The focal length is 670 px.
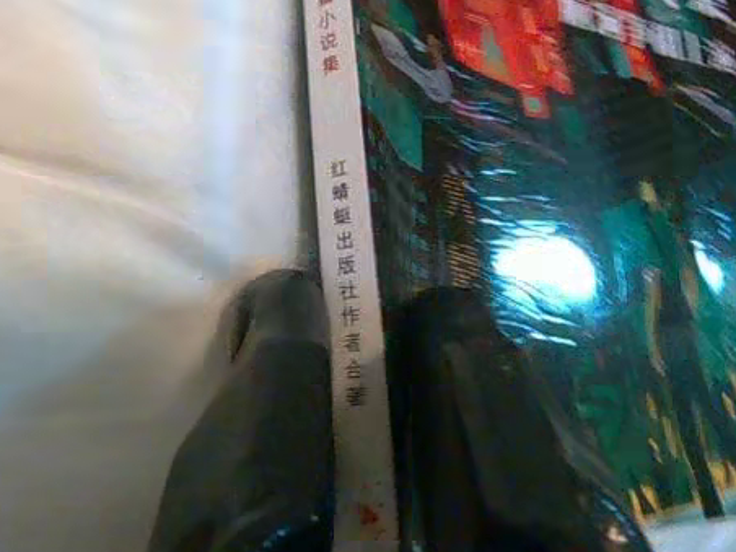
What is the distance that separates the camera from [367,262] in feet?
0.328

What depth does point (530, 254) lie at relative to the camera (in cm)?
12.0

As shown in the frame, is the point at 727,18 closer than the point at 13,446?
No

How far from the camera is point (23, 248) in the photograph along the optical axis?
8.1 cm

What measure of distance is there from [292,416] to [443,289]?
0.036m

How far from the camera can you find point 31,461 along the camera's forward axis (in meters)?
0.079

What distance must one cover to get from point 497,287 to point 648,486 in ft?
0.169

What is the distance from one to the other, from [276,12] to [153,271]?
0.162 ft

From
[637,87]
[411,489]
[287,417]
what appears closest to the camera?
[287,417]

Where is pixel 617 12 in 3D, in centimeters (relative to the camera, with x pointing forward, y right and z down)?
(14.8, 5.5, -5.8)

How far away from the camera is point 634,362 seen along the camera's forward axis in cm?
13.3

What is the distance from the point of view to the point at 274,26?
0.354 ft

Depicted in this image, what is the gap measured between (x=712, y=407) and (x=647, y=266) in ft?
0.109

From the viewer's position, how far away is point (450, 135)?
115 mm

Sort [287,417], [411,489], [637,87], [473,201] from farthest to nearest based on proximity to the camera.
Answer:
[637,87], [473,201], [411,489], [287,417]

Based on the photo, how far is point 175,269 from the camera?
0.303 ft

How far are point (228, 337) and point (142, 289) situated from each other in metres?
0.014

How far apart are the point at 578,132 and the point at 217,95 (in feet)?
0.236

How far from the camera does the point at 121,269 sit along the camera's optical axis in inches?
3.46

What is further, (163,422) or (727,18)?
(727,18)

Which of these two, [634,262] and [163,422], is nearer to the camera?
[163,422]

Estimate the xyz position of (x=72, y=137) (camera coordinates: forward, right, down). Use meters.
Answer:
(0.087, -0.040, -0.019)

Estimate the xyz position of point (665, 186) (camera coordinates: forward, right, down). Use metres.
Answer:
(0.149, 0.064, -0.020)
